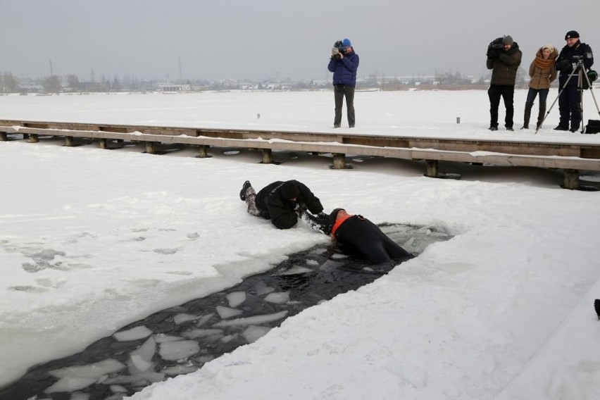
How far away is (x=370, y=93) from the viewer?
61.1 meters

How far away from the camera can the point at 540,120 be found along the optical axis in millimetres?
10531

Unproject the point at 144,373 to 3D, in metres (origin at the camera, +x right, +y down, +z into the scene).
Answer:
(-0.98, 1.09, 3.33)

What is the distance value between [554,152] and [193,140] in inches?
298

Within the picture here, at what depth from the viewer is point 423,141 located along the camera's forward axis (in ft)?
30.4

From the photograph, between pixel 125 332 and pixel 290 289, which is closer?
pixel 125 332

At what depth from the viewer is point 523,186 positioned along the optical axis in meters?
8.00

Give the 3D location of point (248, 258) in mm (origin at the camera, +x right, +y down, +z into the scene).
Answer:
(-523, 595, 5387)

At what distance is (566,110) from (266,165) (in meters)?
6.14

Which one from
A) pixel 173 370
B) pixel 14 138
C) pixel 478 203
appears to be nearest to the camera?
pixel 173 370

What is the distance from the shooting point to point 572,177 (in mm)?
7766

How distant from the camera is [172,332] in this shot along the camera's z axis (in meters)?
3.88

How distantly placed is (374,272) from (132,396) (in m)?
2.60

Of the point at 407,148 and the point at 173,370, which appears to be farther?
the point at 407,148

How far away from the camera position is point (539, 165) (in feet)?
25.7

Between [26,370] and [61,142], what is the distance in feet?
47.9

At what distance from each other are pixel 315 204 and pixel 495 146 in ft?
12.1

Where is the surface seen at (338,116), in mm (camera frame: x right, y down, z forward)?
(918, -1996, 12742)

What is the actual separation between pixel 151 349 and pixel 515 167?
304 inches

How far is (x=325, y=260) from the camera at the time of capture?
5375 mm

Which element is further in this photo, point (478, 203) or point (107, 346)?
point (478, 203)

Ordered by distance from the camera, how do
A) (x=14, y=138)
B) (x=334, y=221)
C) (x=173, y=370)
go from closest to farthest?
(x=173, y=370) → (x=334, y=221) → (x=14, y=138)

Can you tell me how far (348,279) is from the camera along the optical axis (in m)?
4.83
